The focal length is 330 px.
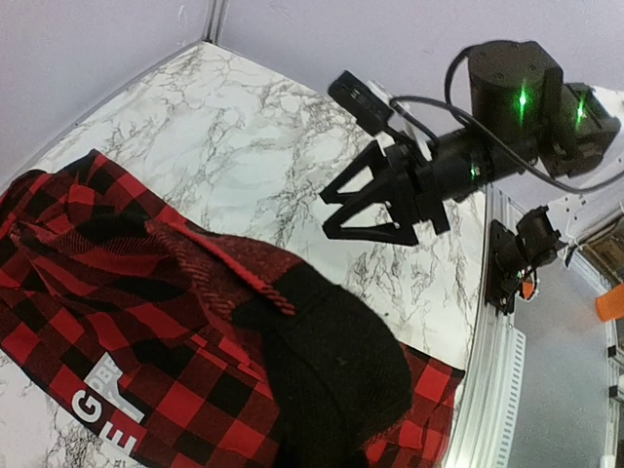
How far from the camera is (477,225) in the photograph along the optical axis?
583mm

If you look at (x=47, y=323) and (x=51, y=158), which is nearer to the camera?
(x=47, y=323)

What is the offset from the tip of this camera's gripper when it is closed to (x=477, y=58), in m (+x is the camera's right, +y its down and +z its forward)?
(0.112, -0.182, 0.097)

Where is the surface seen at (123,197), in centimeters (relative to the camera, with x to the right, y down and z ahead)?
(-23.7, -5.3, 35.1)

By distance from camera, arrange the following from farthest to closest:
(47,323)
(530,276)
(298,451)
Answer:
(530,276)
(47,323)
(298,451)

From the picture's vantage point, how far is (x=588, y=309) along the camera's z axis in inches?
24.13

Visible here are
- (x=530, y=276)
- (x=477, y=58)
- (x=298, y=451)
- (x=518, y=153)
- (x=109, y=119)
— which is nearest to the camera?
(x=298, y=451)

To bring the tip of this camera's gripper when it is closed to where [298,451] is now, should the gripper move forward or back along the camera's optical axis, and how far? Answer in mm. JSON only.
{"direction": "back", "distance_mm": 30}

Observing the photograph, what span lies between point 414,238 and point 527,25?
19.02 inches

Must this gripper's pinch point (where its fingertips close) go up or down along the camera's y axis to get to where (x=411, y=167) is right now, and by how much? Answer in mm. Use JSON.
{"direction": "up", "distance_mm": 110}

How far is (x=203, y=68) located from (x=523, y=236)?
2.152 ft

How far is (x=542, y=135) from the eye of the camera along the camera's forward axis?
0.214 metres

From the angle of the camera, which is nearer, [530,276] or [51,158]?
[51,158]

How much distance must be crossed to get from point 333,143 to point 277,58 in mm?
282

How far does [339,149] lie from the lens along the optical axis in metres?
0.551

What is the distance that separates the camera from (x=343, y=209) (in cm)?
27.3

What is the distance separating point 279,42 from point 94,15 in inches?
15.61

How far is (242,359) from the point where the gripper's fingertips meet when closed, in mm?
256

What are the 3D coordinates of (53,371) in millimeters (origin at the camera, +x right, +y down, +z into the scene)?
(-275, 136, 246)

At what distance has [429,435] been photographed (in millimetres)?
348

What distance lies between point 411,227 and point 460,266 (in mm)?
309

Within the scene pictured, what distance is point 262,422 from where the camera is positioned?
302 mm

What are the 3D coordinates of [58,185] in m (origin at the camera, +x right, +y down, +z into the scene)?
(-0.336, -0.071, 0.331)

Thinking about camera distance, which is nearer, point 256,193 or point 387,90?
point 256,193

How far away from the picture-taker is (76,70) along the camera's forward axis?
14.18 inches

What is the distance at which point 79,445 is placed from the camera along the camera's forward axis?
0.755ft

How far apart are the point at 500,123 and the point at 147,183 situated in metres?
0.414
